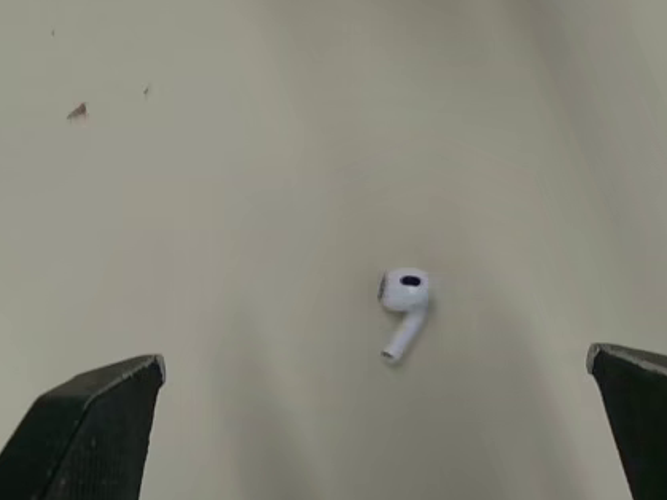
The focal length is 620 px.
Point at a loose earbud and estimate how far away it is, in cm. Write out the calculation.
Pixel: (403, 306)
Edge pixels: (404, 268), (404, 355)
Apparent size = 355 - 268 = 87 px
True size ≈ 2.6 cm
Depth = focal length * true size / apparent size = 620 * 2.6 / 87 = 18.5 cm
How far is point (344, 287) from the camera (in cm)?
18.3
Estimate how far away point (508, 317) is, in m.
0.185
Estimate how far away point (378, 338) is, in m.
0.182
